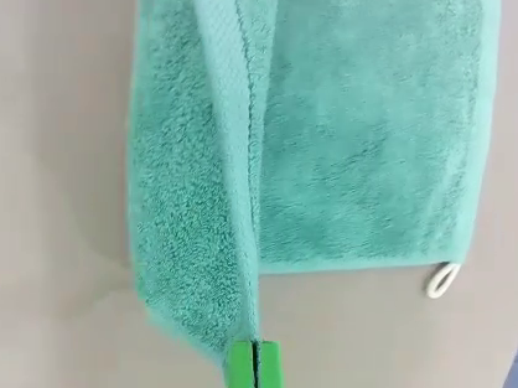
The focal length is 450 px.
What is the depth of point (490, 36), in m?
0.242
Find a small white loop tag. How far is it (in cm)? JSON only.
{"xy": [439, 283], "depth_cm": 31.2}
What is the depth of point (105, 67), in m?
0.203
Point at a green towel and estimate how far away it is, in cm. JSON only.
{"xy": [312, 89], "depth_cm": 23.2}
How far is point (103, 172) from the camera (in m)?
0.225
